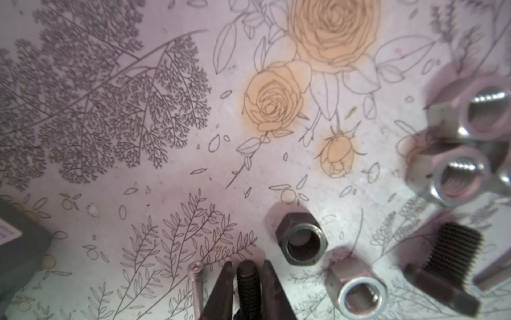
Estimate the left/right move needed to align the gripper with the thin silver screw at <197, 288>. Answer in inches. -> left by 1.1 in
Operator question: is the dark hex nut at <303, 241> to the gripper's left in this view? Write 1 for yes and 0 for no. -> 0
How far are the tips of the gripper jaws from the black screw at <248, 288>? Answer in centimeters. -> 1.2 cm
